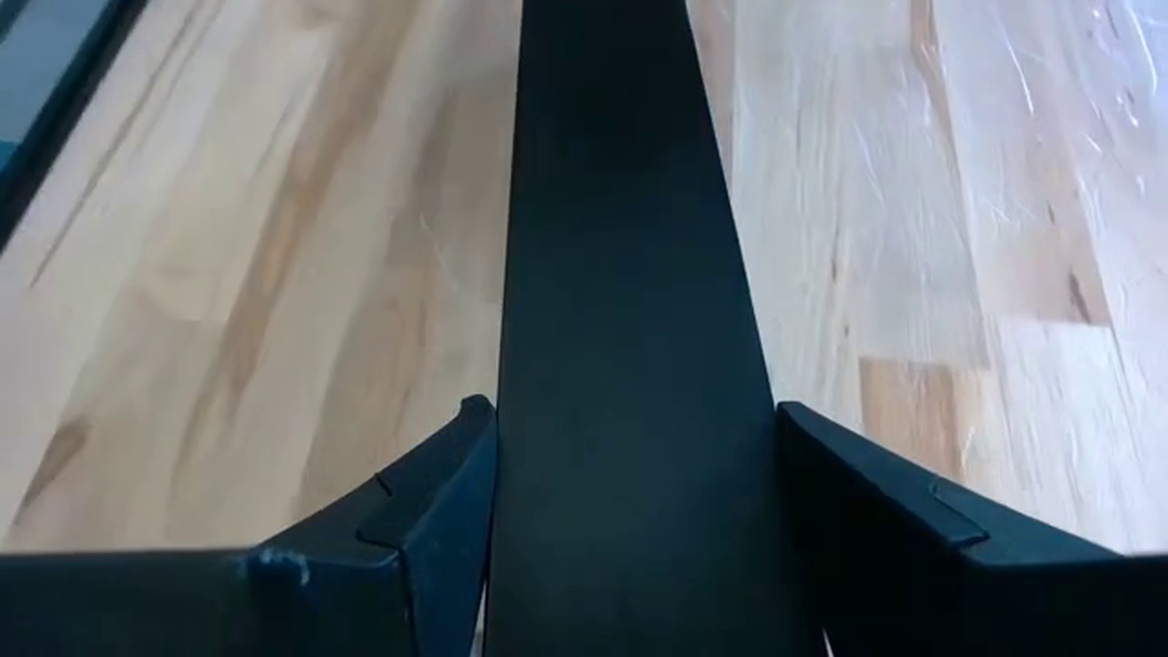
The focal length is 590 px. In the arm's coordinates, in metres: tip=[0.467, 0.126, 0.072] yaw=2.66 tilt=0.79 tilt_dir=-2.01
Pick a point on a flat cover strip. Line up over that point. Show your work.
Flat cover strip: at (621, 274)
Going straight down, the gripper lands at: (642, 429)
Error right in the image ≈ -0.004 m
Error up in the image ≈ 0.026 m
Image right, in the arm's axes = (cos(yaw), sin(yaw)) = (cos(2.66), sin(2.66)) = (-0.886, 0.463)
Image up, in the arm's axes = (-sin(yaw), cos(yaw)) = (-0.463, -0.886)
Move = error right × image right + error up × image up = -0.004 × (-0.886, 0.463) + 0.026 × (-0.463, -0.886) = (-0.008, -0.025) m
Target = tip + move = (0.467, 0.126) + (-0.008, -0.025) = (0.459, 0.101) m
Distance to move = √((-0.008)² + (-0.025)²) = 0.026 m
Lined up already (within 0.02 m)? 0.026 ≥ 0.02, so no
